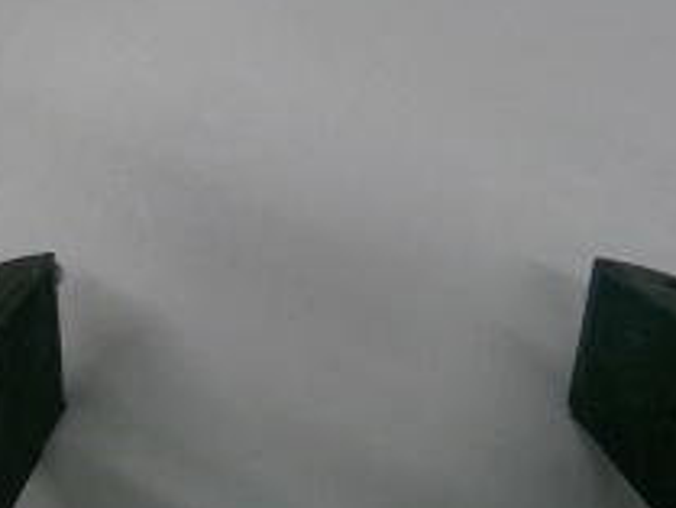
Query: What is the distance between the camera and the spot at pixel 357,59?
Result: 13.7 cm
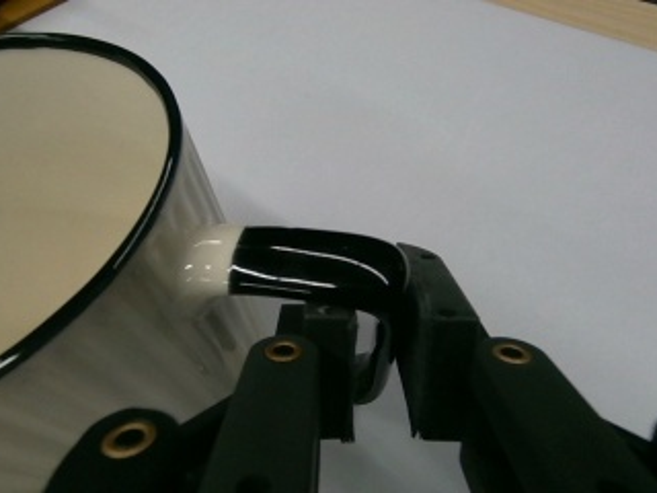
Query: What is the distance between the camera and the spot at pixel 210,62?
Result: 25.5 cm
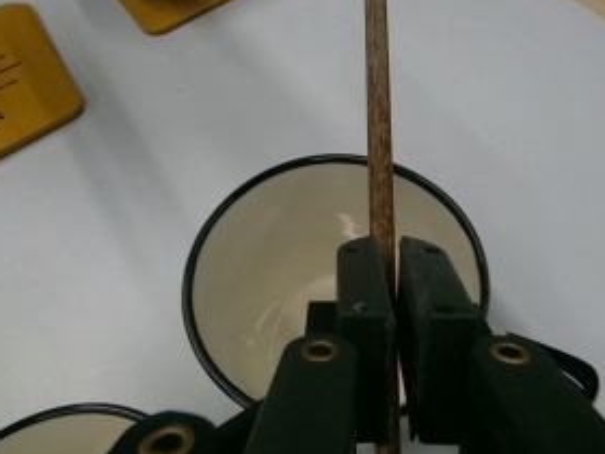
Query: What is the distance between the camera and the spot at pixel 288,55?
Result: 32.5 cm
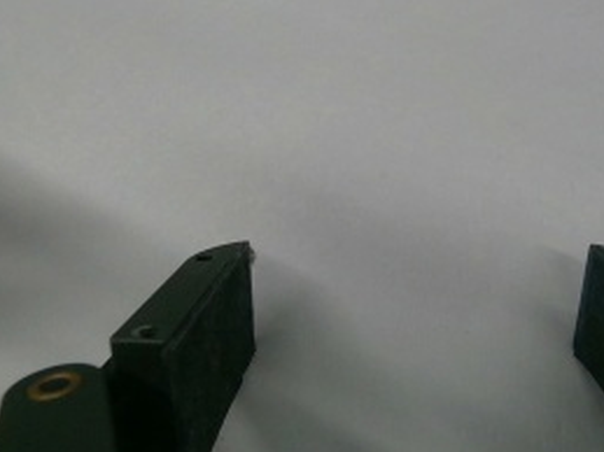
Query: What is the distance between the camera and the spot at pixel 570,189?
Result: 11.7 cm
